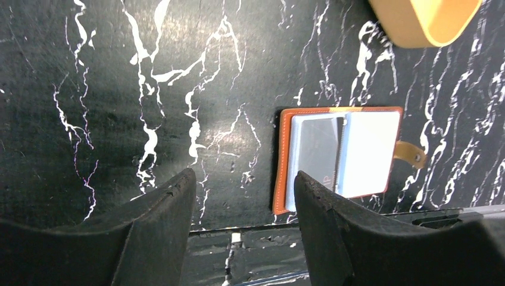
The orange-brown leather cover seen at [290, 112] lies roughly 10 cm from the fingertips.
